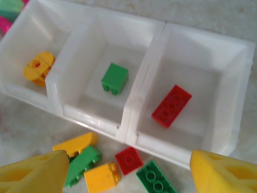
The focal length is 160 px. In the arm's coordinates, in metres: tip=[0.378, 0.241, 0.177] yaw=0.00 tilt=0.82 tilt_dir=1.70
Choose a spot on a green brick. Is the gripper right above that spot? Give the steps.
Green brick: at (154, 181)
Going straight down, the gripper lands at: (143, 157)
Error right in the image ≈ 0.016 m
Error up in the image ≈ -0.031 m
Image right, in the arm's axes = (cos(yaw), sin(yaw)) = (cos(0.00), sin(0.00)) = (1.000, 0.000)
Image up, in the arm's axes = (-sin(yaw), cos(yaw)) = (0.000, 1.000)
Move = error right * image right + error up * image up = 0.016 * (1.000, 0.000) + (-0.031) * (0.000, 1.000) = (0.016, -0.031) m
Target = tip + move = (0.378, 0.241) + (0.016, -0.031) = (0.394, 0.210) m
Distance to move = sqrt(0.016^2 + (-0.031)^2) = 0.035 m
Lined up (within 0.02 m)? 0.035 >= 0.02, so no
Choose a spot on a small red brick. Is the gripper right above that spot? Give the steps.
Small red brick: at (128, 160)
Going straight down, the gripper lands at: (143, 157)
Error right in the image ≈ -0.020 m
Error up in the image ≈ -0.003 m
Image right, in the arm's axes = (cos(yaw), sin(yaw)) = (cos(0.00), sin(0.00)) = (1.000, 0.000)
Image up, in the arm's axes = (-sin(yaw), cos(yaw)) = (0.000, 1.000)
Move = error right * image right + error up * image up = -0.020 * (1.000, 0.000) + (-0.003) * (0.000, 1.000) = (-0.020, -0.003) m
Target = tip + move = (0.378, 0.241) + (-0.020, -0.003) = (0.358, 0.238) m
Distance to move = sqrt((-0.020)^2 + (-0.003)^2) = 0.02022 m
Lined up (within 0.02 m)? 0.02022 >= 0.02, so no
